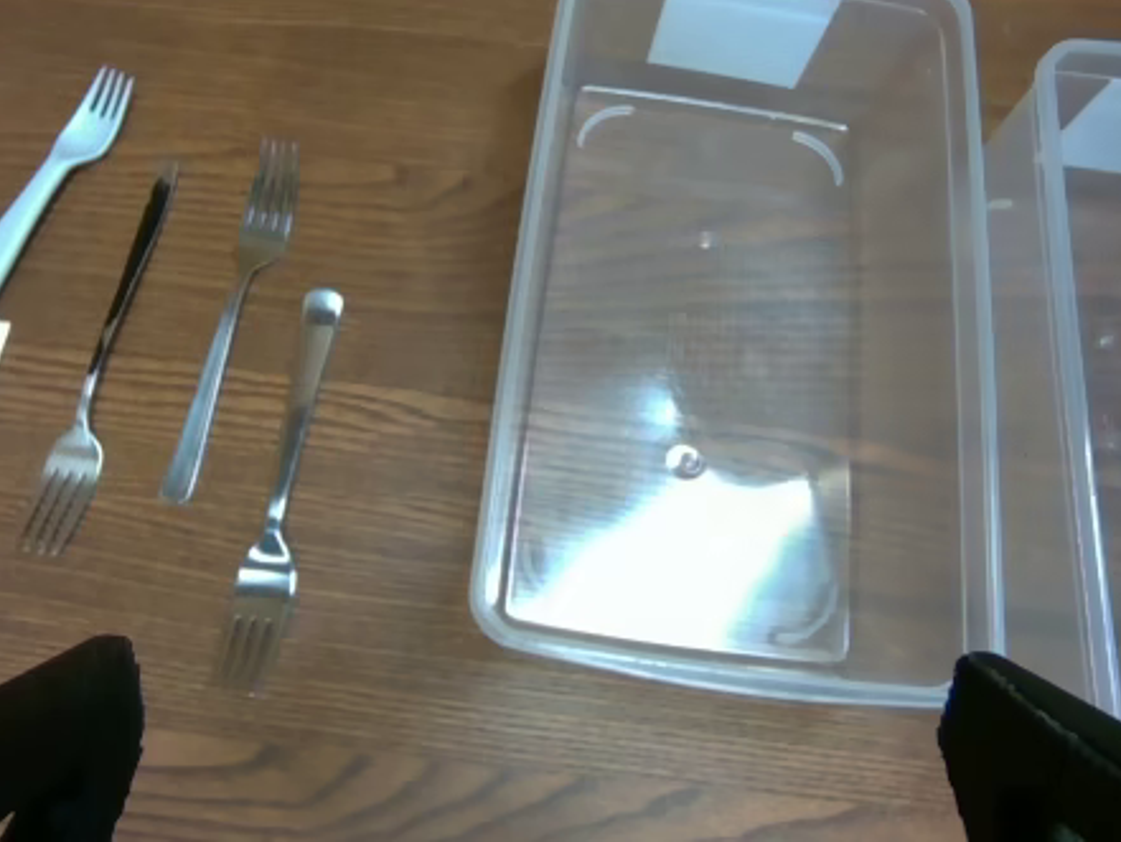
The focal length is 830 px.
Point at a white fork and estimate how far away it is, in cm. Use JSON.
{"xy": [82, 143], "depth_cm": 42.0}
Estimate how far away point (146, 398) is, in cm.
38.4
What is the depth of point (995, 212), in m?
0.39
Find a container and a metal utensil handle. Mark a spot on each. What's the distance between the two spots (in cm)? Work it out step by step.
Container: at (738, 502), depth ≈ 39.0 cm
Metal utensil handle: at (321, 306), depth ≈ 40.5 cm
Difference in the image plane ≈ 22.2 cm
Depth difference = 40.5 - 39.0 = 1.5 cm
Straight-line distance = sqrt(difference in the image plane^2 + depth difference^2) = sqrt(22.2^2 + 1.5^2) = 22.3 cm
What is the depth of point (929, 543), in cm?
39.0
